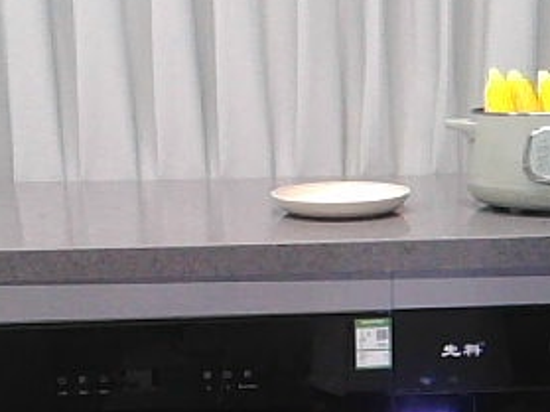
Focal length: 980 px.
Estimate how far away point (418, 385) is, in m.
1.218
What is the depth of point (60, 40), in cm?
173.4
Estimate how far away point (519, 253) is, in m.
1.176
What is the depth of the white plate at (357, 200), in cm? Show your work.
Real size ≈ 17.2 cm
Opposite edges: (275, 200), (403, 200)
Size in the image = 403 − 275 = 128 px
Depth = focal length × real size / size in the image = 980 × 17.2 / 128 = 131.7 cm
